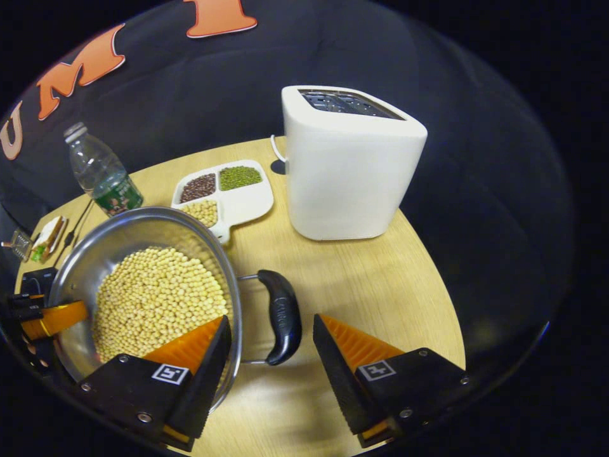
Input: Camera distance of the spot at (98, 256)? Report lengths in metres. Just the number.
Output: 0.158
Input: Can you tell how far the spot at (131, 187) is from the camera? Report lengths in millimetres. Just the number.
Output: 184
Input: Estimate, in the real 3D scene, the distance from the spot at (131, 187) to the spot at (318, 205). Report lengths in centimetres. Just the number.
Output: 23.2
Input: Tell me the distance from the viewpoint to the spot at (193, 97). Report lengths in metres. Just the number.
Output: 0.328
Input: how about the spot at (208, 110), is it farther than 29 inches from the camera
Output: No
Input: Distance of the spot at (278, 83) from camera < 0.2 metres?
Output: No
